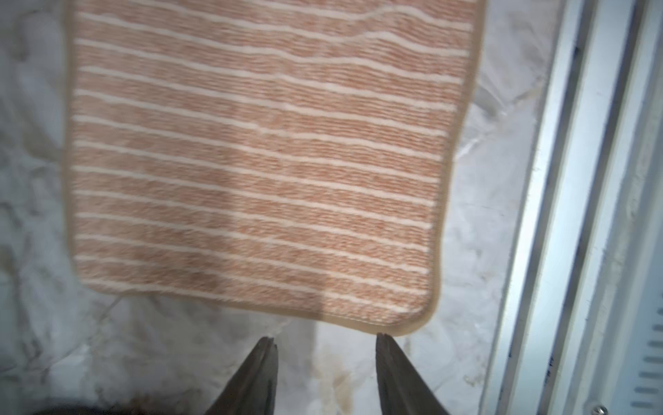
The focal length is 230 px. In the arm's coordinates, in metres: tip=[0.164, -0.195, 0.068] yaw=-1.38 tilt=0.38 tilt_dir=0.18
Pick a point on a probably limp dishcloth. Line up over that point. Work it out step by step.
Probably limp dishcloth: pixel (266, 123)
Spot straight below the gripper: (328, 284)
Error right in the image ≈ -0.038 m
Error up in the image ≈ 0.096 m
Image right, in the arm's axes = (cos(yaw), sin(yaw)) = (cos(-1.38), sin(-1.38)) = (0.190, -0.982)
Image up, in the arm's axes = (-sin(yaw), cos(yaw)) = (0.982, 0.190)
Move = error right * image right + error up * image up = -0.038 * (0.190, -0.982) + 0.096 * (0.982, 0.190) = (0.087, 0.056) m
Target = tip + move = (0.164, -0.195) + (0.087, 0.056) = (0.251, -0.139) m
Distance to move = sqrt(0.087^2 + 0.056^2) = 0.103 m
Lined up before moving (within 0.02 m)? 0.103 >= 0.02, so no
